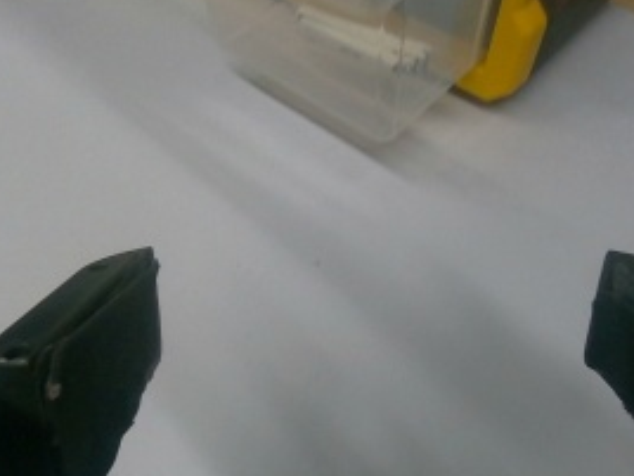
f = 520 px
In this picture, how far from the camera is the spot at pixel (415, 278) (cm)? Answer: 21.2 cm.
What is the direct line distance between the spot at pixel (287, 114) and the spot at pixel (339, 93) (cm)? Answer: 5.7 cm.
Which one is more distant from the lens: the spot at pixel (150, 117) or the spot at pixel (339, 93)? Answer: The spot at pixel (150, 117).
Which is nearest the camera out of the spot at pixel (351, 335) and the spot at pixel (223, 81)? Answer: The spot at pixel (351, 335).
